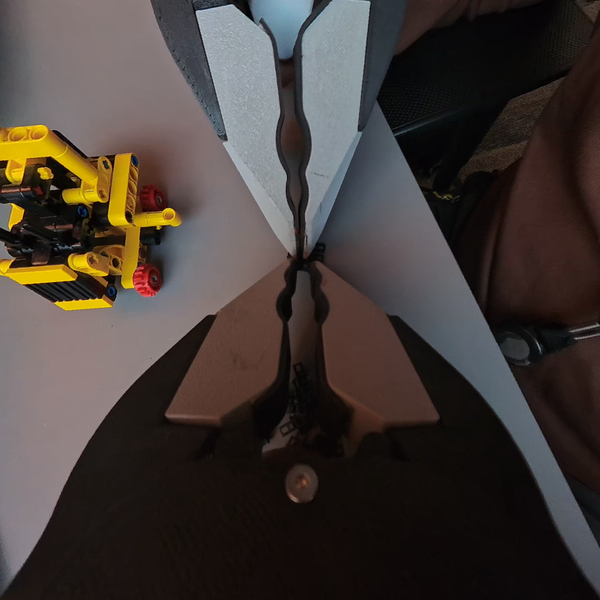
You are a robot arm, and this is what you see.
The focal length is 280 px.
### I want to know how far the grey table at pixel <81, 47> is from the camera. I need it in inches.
8.0

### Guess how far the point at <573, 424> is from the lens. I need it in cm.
18.2

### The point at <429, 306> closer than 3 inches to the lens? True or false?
false

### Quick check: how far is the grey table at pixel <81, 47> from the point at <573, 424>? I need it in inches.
17.2

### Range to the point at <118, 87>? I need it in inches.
7.6

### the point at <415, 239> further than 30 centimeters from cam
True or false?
false

